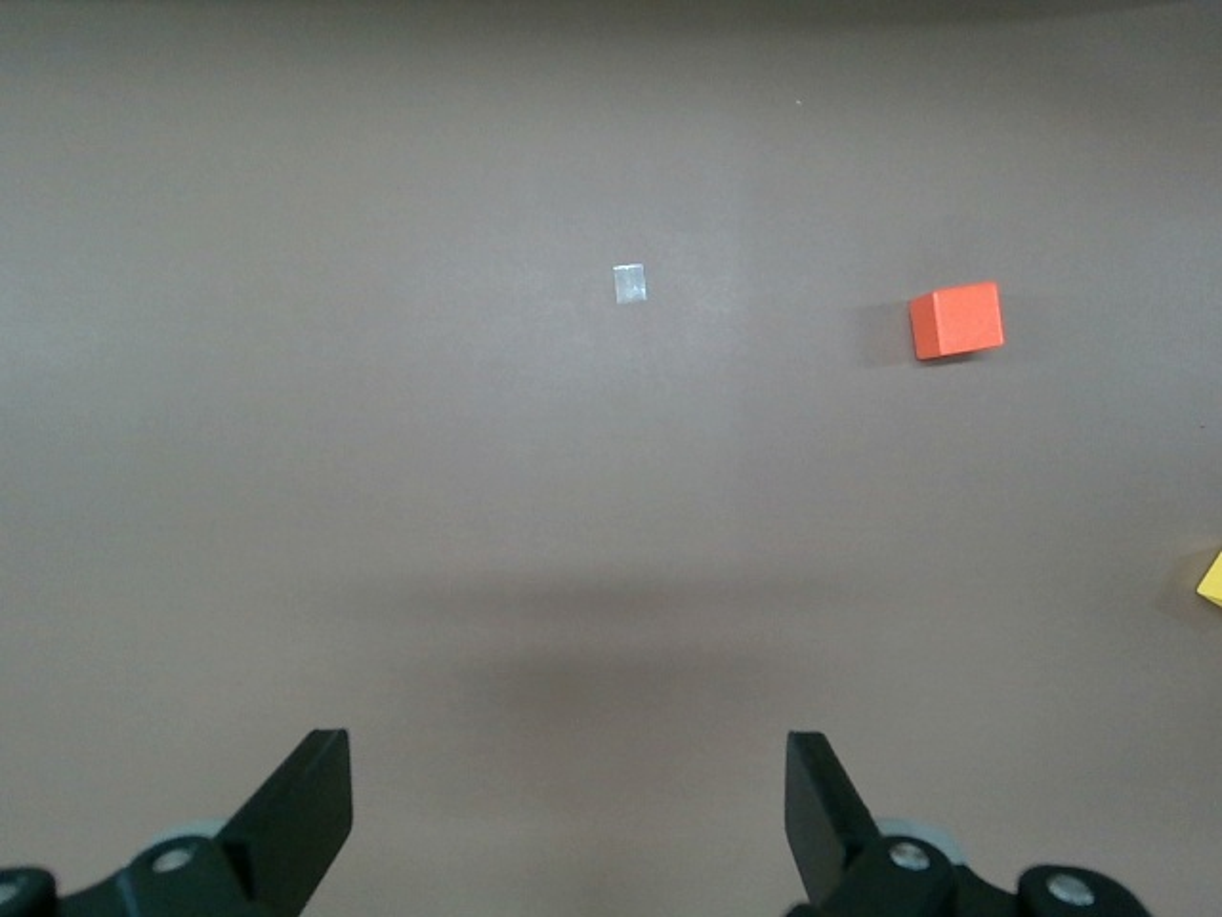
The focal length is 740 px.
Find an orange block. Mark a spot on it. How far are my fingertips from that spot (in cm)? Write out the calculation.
Where the fingertips would meet: pixel (570, 746), depth ~ 16.4 cm
Orange block: pixel (957, 319), depth ~ 55.2 cm
Forward = object depth - fingertip depth = 55.2 - 16.4 = 38.8 cm
Right of the fingertips ~ 26.6 cm
Down from the fingertips ~ -17.2 cm
Total distance = sqrt(forward**2 + right**2 + down**2) = sqrt(38.8**2 + 26.6**2 + (-17.2)**2) = 50.1 cm
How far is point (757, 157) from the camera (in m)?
0.59
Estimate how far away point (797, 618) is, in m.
0.62
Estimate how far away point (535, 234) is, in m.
0.60
